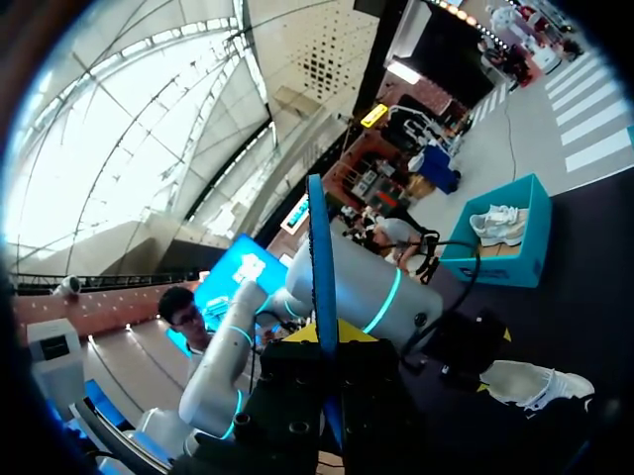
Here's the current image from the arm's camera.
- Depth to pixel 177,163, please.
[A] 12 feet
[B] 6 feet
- [A]
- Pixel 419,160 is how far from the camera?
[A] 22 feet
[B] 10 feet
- [B]
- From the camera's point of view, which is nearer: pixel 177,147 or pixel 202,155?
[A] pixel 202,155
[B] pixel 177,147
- [B]
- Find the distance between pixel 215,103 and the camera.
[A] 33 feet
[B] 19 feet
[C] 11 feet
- [C]
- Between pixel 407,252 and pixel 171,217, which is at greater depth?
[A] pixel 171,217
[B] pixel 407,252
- [A]
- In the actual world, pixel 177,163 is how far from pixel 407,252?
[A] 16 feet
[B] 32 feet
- [A]
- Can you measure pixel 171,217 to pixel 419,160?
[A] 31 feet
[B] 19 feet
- [B]
